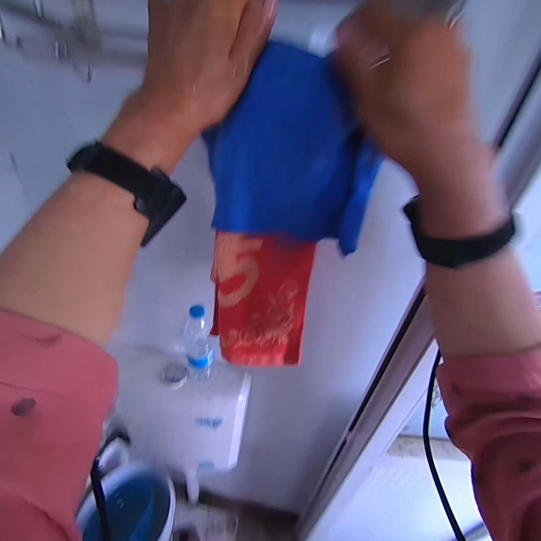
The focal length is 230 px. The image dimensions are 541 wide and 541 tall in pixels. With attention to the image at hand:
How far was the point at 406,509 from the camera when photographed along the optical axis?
87.8 centimetres

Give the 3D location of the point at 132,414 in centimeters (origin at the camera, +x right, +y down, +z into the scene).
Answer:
(-40.5, 42.3, 68.4)

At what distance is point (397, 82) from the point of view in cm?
15.2

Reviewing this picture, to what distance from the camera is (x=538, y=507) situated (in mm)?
138

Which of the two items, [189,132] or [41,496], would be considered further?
[189,132]

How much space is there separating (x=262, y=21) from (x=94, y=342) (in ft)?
0.859

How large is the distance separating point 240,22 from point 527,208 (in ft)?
2.934

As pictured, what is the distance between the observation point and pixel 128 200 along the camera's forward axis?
0.159 metres

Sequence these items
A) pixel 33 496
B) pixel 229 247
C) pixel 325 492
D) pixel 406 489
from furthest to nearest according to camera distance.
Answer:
pixel 406 489 > pixel 325 492 > pixel 229 247 > pixel 33 496

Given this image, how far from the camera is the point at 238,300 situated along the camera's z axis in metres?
0.309

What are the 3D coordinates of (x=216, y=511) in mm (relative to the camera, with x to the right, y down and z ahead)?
(-235, 1041, 1007)

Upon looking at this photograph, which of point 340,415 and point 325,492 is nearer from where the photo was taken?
point 325,492

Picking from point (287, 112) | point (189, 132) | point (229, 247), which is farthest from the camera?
point (229, 247)

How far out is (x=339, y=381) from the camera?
2.538ft

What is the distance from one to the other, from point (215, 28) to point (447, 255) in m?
0.233

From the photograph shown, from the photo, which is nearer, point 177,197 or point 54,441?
point 54,441

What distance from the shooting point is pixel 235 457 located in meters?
0.703

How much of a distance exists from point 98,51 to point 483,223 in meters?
0.510

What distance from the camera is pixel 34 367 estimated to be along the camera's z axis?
11.8 cm

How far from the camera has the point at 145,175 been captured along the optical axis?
16.5 cm

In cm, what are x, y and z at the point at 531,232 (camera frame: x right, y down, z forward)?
(76.5, -11.2, 68.2)

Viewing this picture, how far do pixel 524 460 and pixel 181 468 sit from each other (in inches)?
41.89
